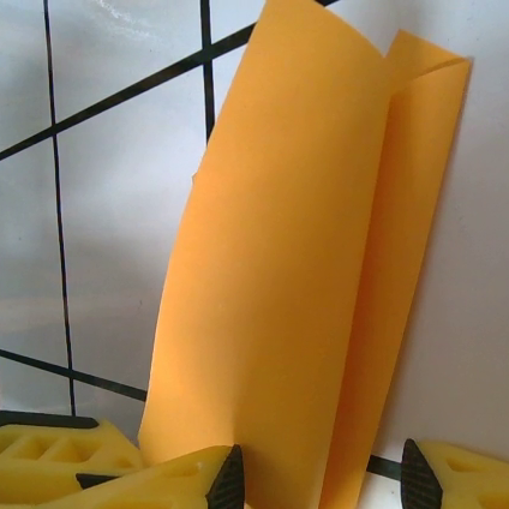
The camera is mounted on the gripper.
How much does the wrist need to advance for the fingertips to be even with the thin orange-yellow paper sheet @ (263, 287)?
around 0.017 metres
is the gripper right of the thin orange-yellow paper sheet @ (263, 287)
yep
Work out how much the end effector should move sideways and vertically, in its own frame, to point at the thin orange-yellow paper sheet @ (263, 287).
left by 0.012 metres and up by 0.031 metres
